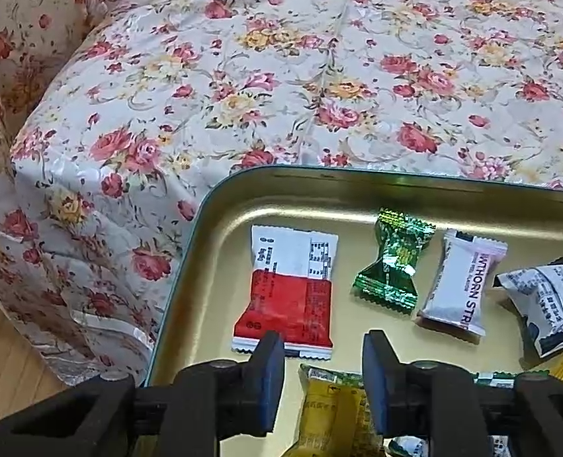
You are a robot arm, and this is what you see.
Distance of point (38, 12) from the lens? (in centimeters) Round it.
38 cm
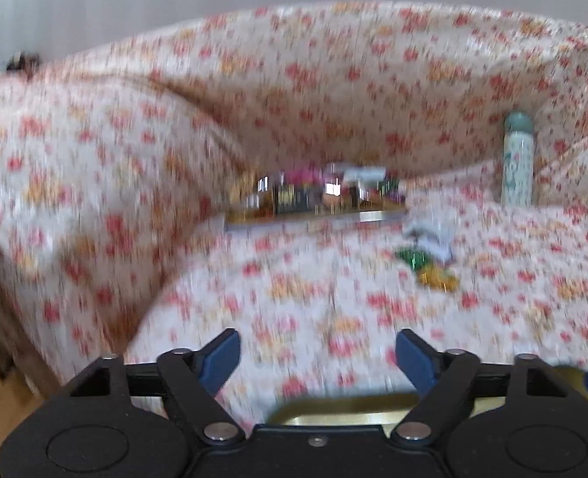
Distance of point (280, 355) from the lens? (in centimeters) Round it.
31 cm
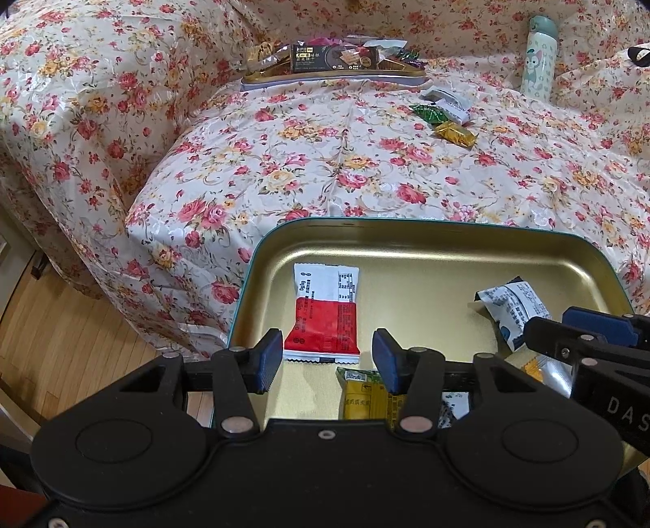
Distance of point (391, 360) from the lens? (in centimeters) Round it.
10 cm
